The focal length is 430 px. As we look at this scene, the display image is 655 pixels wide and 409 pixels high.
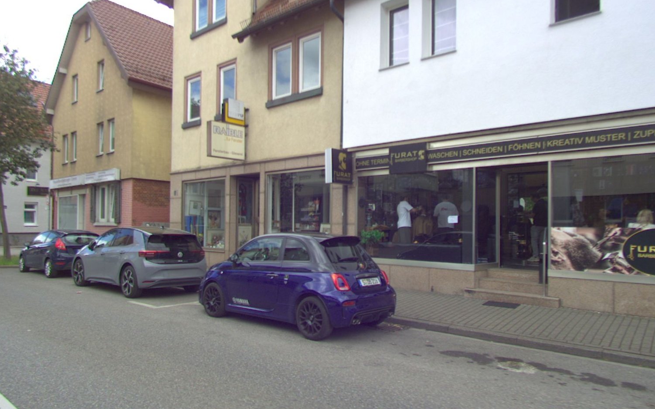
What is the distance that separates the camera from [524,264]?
9873mm

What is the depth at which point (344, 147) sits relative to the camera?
10.8 metres

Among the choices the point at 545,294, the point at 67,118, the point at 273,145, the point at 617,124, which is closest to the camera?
the point at 617,124

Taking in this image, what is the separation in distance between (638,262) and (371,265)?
440 cm

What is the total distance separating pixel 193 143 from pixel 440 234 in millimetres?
9119

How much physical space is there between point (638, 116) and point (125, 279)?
10.2 meters

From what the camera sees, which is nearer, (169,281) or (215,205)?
(169,281)

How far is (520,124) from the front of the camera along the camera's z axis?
27.2ft

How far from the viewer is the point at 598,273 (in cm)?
748

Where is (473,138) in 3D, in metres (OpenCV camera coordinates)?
(2.94, -1.30, 8.93)

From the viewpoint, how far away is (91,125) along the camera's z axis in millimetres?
20870

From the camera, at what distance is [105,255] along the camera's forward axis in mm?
10013

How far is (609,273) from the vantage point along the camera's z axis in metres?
7.36

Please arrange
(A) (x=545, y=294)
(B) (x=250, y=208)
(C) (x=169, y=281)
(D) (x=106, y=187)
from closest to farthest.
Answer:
(A) (x=545, y=294) → (C) (x=169, y=281) → (B) (x=250, y=208) → (D) (x=106, y=187)

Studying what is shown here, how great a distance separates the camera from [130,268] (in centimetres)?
946

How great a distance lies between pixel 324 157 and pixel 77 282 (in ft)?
23.5

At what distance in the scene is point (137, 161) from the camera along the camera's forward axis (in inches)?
720

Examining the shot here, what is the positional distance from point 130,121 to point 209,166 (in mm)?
6102

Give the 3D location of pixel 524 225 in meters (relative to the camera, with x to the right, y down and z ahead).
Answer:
(5.13, 0.55, 11.49)

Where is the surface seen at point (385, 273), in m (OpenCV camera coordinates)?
(0.90, 1.05, 6.76)

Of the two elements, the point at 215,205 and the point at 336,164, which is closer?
the point at 336,164

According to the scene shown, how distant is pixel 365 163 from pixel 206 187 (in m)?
8.67

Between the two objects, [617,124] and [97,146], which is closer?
[617,124]
